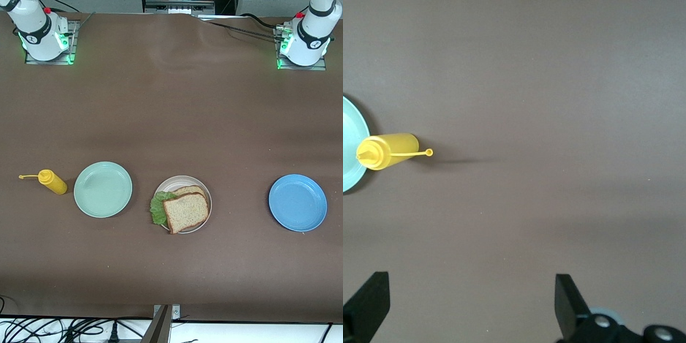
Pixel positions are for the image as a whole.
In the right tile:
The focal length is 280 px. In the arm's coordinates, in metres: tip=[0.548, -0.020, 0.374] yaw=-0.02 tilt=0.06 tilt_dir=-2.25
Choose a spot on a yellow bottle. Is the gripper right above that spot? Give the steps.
Yellow bottle: pixel (391, 151)
Where the gripper would land: (492, 176)
Error right in the picture ≈ -0.139 m
Error up in the picture ≈ 0.058 m
Picture right, in the arm's axes = (cos(yaw), sin(yaw)) = (cos(-0.02), sin(-0.02)) = (1.000, -0.020)
Picture up, in the arm's axes = (-sin(yaw), cos(yaw)) = (0.020, 1.000)
Move = error right × picture right + error up × picture up = -0.139 × (1.000, -0.020) + 0.058 × (0.020, 1.000) = (-0.138, 0.061) m
Target = tip + move = (0.548, -0.020) + (-0.138, 0.061) = (0.410, 0.041) m
Distance to move = √((-0.138)² + 0.061²) = 0.151 m
Lined up (within 0.02 m)? 0.151 ≥ 0.02, so no
